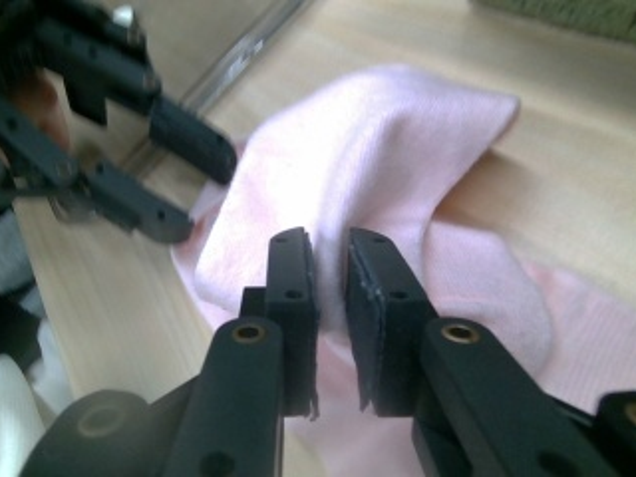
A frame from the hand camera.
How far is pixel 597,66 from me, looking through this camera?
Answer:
I'd say 14.2cm.
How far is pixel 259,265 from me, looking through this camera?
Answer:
I'd say 12.6cm.
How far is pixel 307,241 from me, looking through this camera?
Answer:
I'd say 9.7cm.
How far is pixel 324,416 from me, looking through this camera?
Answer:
I'd say 12.9cm.
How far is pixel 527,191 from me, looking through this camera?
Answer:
I'd say 13.4cm.
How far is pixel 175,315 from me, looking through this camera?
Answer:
I'd say 17.0cm.
